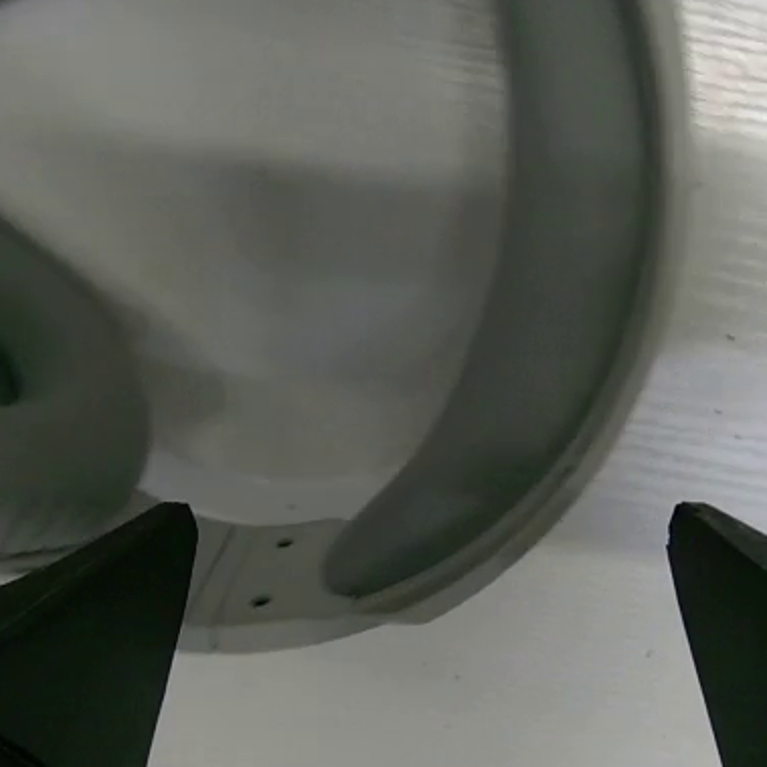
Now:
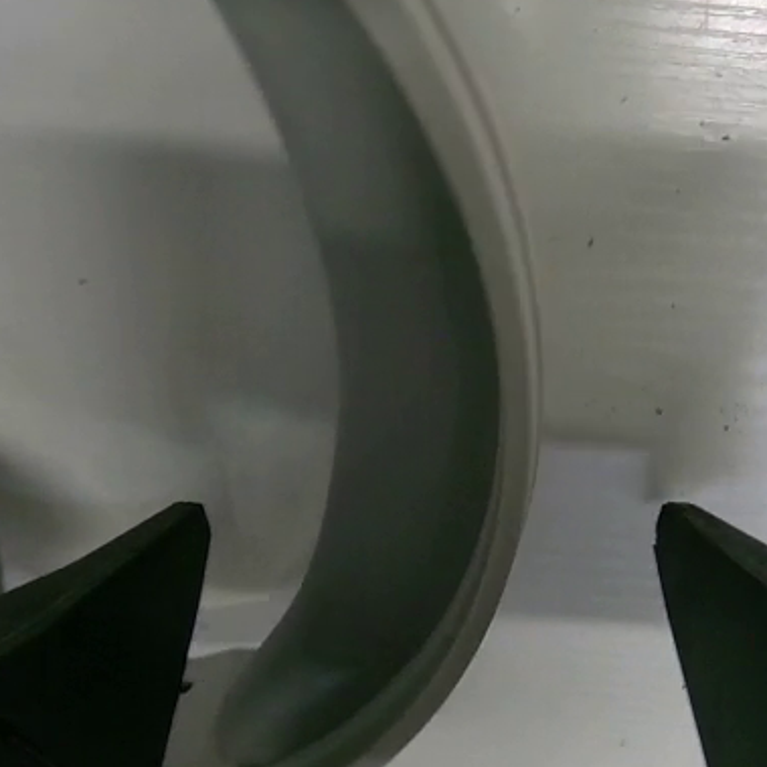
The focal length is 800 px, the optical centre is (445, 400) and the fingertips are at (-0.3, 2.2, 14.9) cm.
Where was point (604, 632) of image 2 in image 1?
[625, 564]
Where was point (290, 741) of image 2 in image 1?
[404, 570]
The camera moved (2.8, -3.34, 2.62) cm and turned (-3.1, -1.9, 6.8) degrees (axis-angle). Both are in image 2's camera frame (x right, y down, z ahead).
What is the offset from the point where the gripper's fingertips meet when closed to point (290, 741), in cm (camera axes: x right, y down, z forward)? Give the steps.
Same point in image 1: (404, 570)
Lens distortion: small
Corrected for the turn = (404, 570) rotated by (3.1, 1.9, -6.8) degrees = (448, 527)
Parallax in y = 527 - 741 = -214 px
Pixels from centre = 527 - 400 = 127 px
Depth = (focal length * move down - pixels from centre * move ahead) / parallax = (800 * (-3.34) - 127 * 2.62) / (-214) = (-2672 - 332.74) / (-214) = -3004.74 / (-214) = 14.0 cm
Right of the camera = (x - centre x) * depth / focal length = (290 - 445) * 14.0 / 800 = -2.7 cm
Down from the camera = (y - centre y) * depth / focal length = (741 - 400) * 14.0 / 800 = 6.0 cm
Offset = (right, down, depth) - fingertips = (-2.7, 6.0, 14.0) - (-0.3, 2.2, 14.9) = (-2.4, 3.8, -0.9) cm
Would closing now pinch that exact spot? no
